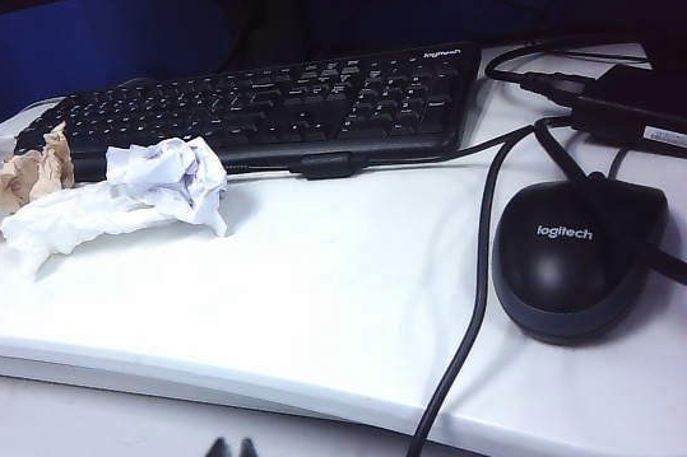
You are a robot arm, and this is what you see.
Find: distance between gripper tips and the black keyboard at pixel x=265, y=110. Use mm. No need to be exact. Just the number. Answer: 391
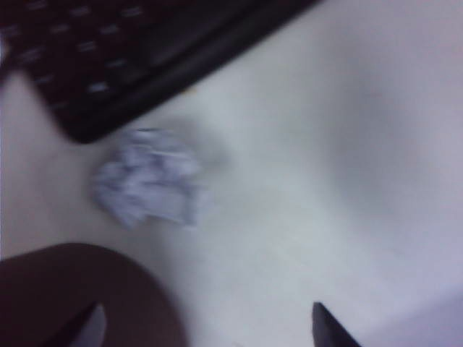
Find: distance between gripper tips and the ball. Use mm. No need to be exact. Just the number. Answer: 124
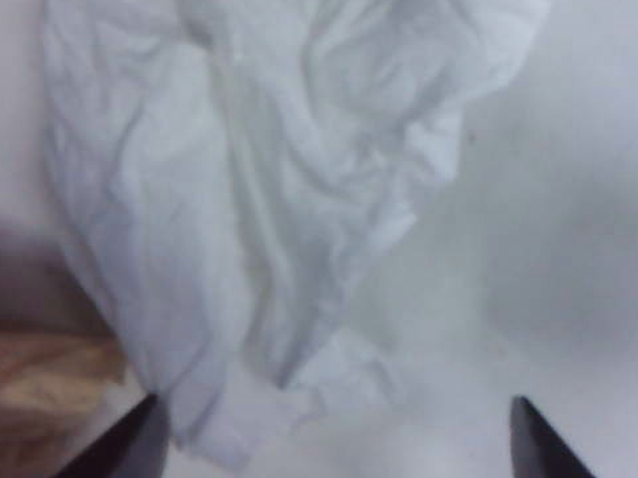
Find: distance between gripper tips and the white ball at pixel x=288, y=134. Use mm. No need to be exact. Just the number. Answer: 48
